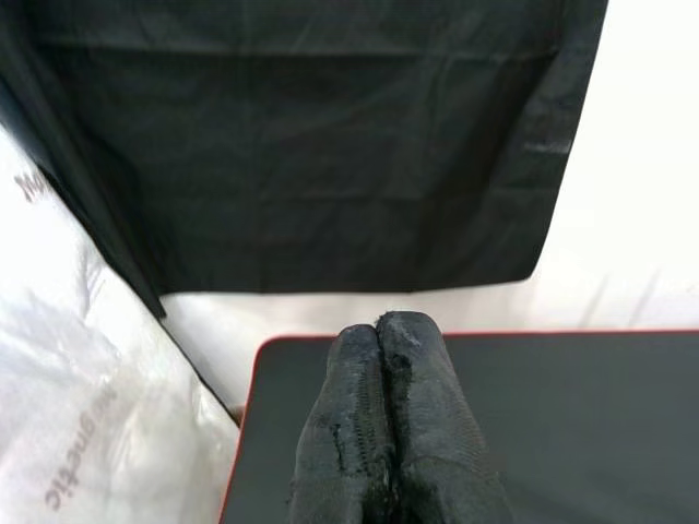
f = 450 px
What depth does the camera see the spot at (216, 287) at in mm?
666 mm

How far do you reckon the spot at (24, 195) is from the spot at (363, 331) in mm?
491 mm

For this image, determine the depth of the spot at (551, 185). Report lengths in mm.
664 mm

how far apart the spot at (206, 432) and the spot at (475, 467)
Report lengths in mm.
711 mm

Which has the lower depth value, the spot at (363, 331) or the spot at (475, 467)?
the spot at (475, 467)

